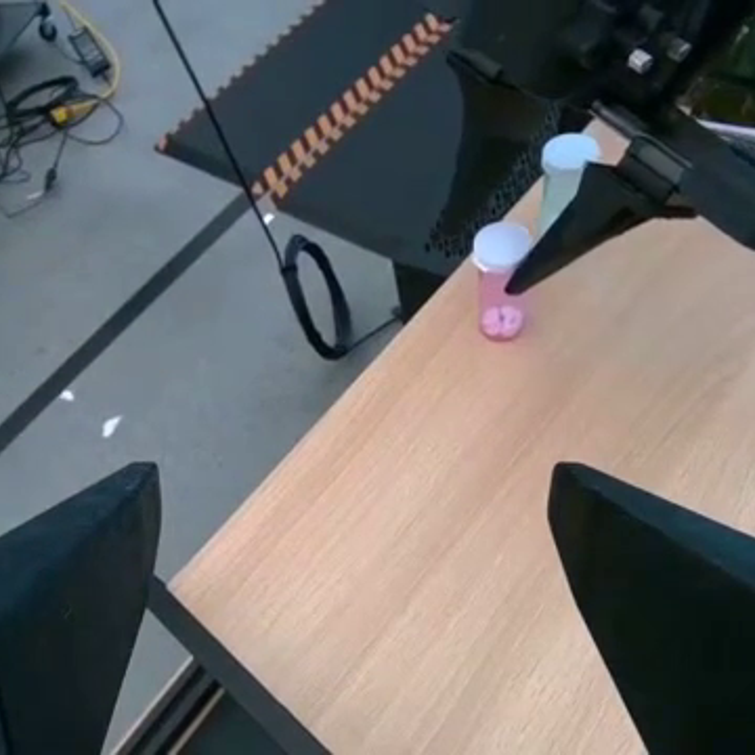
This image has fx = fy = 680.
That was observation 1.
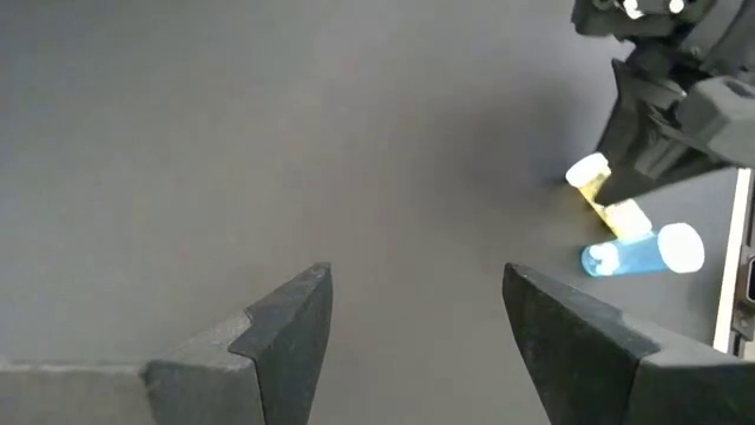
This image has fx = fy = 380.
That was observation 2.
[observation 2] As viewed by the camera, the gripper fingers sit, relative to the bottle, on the left.
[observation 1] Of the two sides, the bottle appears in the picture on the right.
